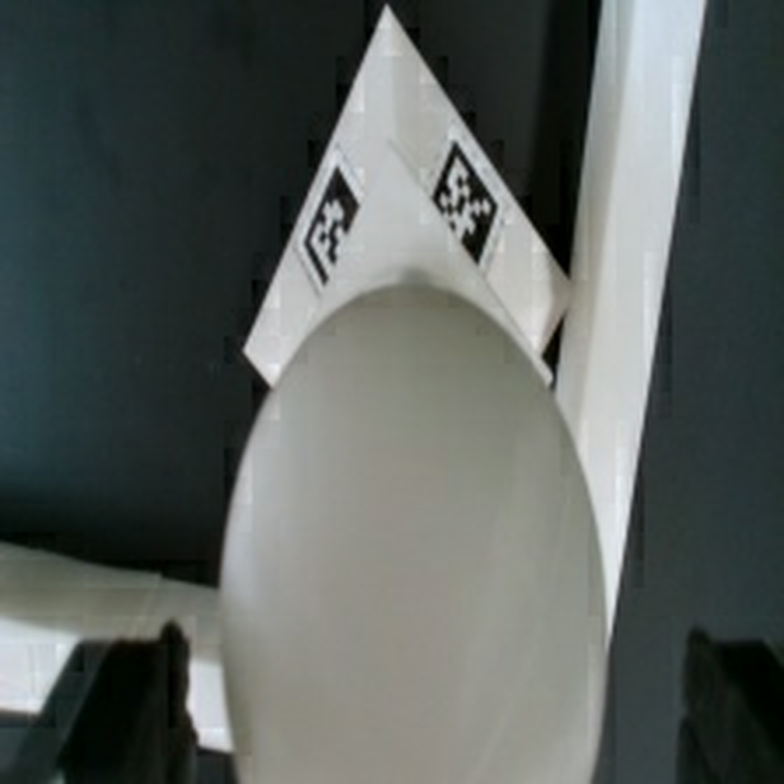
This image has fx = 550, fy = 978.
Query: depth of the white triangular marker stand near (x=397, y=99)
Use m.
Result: Looks like 0.187 m.
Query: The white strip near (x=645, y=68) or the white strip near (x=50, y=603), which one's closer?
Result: The white strip near (x=645, y=68), it seems.
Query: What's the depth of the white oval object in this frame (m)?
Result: Somewhere near 0.088 m.
